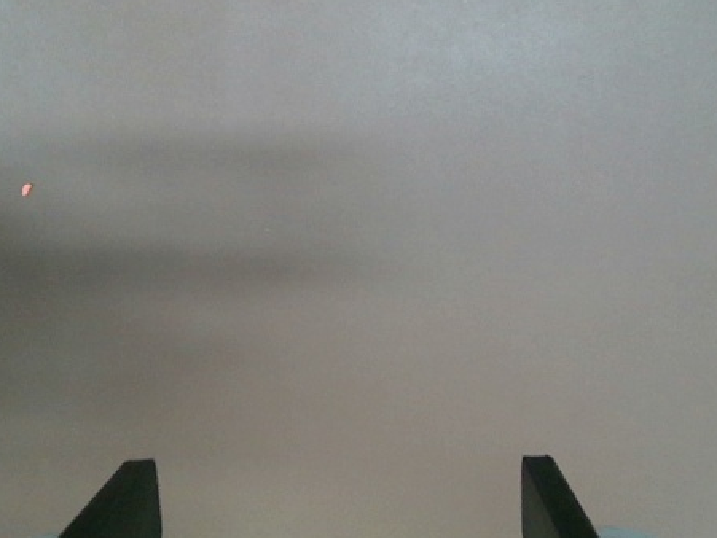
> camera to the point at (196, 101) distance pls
54.2 cm.
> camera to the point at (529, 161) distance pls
55.2 cm.
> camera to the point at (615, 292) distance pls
58.8 cm.
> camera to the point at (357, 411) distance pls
63.1 cm.
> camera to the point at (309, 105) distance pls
54.1 cm.
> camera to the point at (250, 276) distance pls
59.0 cm.
